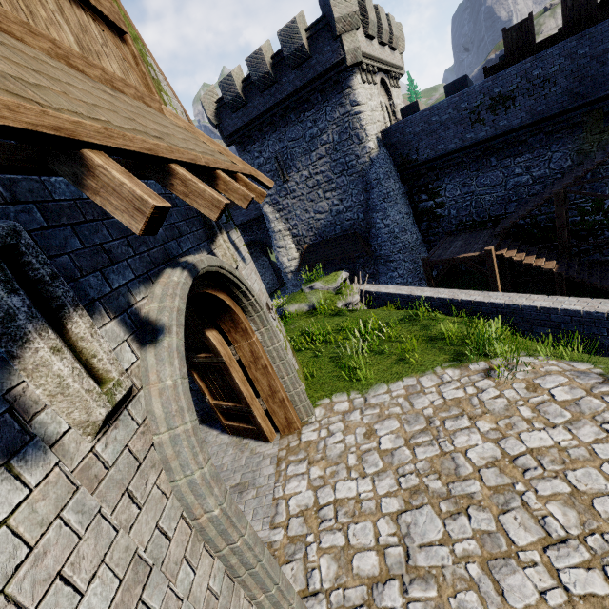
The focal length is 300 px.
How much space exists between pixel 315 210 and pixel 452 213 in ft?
29.3

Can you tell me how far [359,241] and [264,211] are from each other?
26.4 feet

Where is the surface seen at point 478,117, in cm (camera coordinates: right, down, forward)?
(885, -953, 1552)

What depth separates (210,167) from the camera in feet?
11.0

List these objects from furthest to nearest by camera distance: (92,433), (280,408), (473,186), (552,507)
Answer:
(473,186) → (280,408) → (552,507) → (92,433)

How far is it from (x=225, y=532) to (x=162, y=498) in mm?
650

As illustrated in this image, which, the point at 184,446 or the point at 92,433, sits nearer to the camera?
the point at 92,433

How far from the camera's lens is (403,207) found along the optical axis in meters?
18.9

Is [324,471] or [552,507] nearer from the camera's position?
[552,507]

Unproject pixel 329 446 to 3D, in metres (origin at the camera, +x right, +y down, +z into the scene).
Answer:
(0.45, 2.55, 5.45)

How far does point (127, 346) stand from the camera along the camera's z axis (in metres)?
2.39

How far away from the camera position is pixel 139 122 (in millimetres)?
2836

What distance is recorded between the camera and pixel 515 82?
46.2ft

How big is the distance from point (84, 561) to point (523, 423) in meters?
5.27

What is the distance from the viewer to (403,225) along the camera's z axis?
61.8 ft

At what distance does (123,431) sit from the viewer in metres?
2.08

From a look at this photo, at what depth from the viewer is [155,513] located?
2.10 meters

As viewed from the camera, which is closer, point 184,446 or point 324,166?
point 184,446

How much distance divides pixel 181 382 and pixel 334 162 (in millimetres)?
19738

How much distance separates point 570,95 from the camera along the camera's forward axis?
521 inches

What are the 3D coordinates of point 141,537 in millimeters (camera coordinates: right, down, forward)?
(-1038, 1480, 1937)

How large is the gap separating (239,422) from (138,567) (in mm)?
4697

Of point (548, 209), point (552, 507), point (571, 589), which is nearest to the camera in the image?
point (571, 589)
